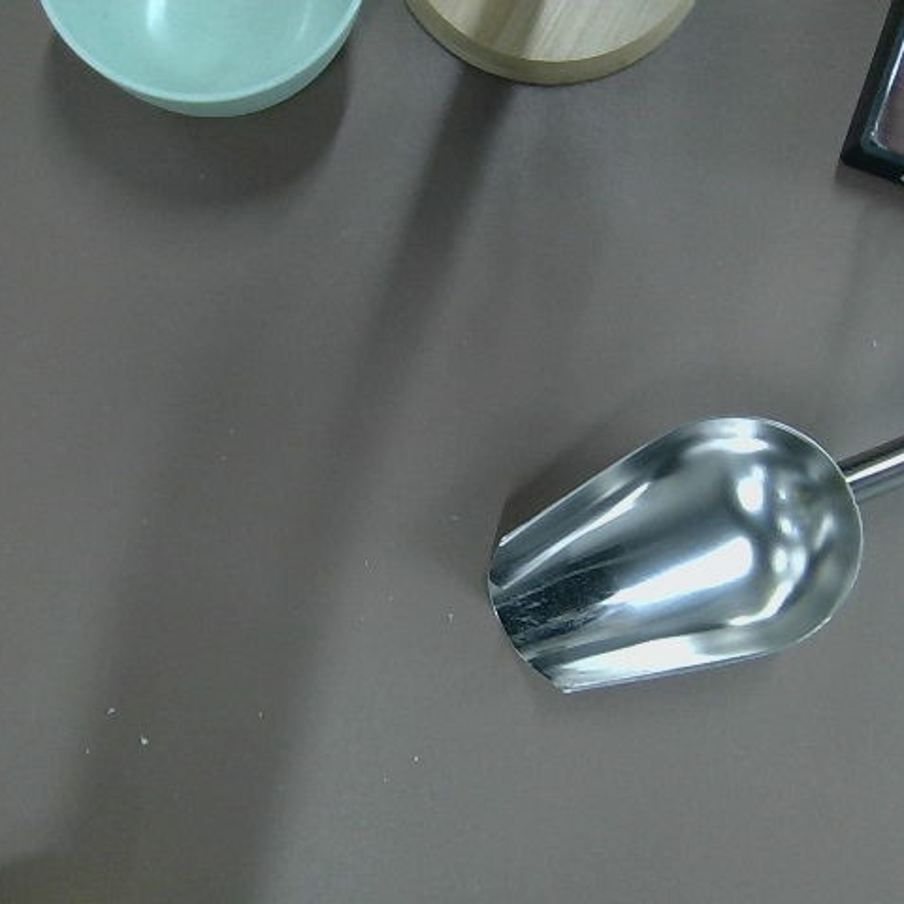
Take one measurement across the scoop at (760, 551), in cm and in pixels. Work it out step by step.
Physical span ~ 9.8 cm
Endpoints: (734, 417), (780, 648)
Span in the image = sqrt((780 - 734)**2 + (648 - 417)**2) = 236 px
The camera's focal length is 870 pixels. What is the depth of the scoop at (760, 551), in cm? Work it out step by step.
Distance = focal length * physical span / span in the image = 870 * 9.8 / 236 = 36.1 cm
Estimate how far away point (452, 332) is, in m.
0.387
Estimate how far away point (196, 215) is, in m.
0.388
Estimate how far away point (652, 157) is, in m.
0.391
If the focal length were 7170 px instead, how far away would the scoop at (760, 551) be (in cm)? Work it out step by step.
Distance = focal length * physical span / span in the image = 7170 * 9.8 / 236 = 297.7 cm
